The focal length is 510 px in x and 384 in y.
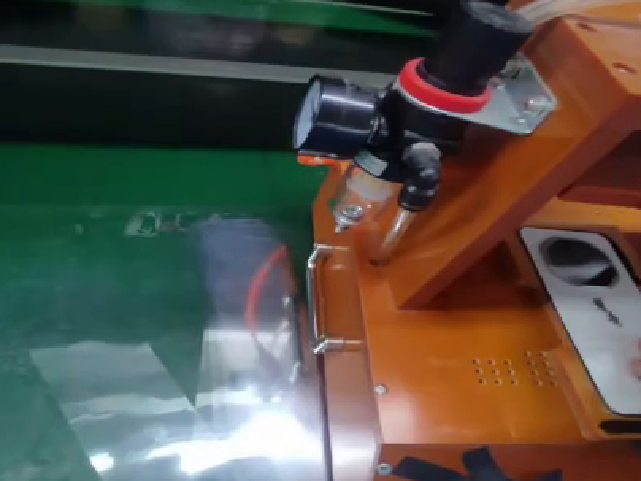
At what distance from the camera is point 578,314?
12.86 inches

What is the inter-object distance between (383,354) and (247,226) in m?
0.234

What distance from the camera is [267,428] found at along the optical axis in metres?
0.335

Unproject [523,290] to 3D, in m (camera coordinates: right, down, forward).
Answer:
(0.134, 0.045, 0.343)

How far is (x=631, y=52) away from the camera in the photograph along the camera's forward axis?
0.184m

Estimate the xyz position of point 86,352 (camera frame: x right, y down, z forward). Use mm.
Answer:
(-165, 104, 345)

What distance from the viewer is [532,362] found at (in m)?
0.303

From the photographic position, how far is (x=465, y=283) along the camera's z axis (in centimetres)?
33.6

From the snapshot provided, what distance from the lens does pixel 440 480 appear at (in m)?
0.255

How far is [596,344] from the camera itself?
0.309 metres

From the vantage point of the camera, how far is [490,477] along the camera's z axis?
0.260 meters

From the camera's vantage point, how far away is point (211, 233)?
1.476 ft

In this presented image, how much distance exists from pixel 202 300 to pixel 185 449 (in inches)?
5.54

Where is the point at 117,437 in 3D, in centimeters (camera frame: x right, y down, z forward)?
(-12.9, 16.6, 30.9)
